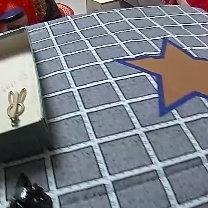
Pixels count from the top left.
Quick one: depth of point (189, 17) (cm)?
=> 39.7
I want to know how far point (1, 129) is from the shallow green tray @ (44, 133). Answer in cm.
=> 6.2
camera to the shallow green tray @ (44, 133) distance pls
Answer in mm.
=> 180
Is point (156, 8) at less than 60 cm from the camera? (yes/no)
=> Yes.
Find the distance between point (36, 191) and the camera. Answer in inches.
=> 5.8
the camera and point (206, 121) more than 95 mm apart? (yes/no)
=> Yes.
